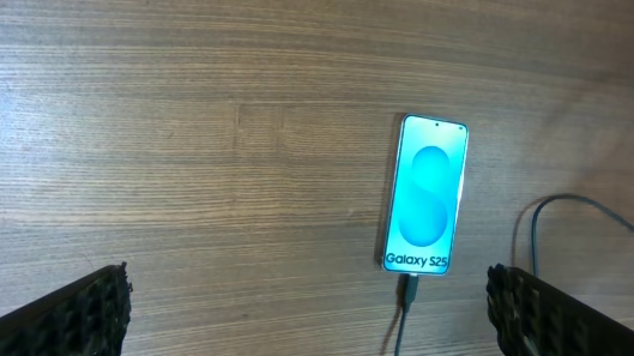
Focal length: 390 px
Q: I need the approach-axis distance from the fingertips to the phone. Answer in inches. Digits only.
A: 9.4
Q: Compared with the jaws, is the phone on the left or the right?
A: right
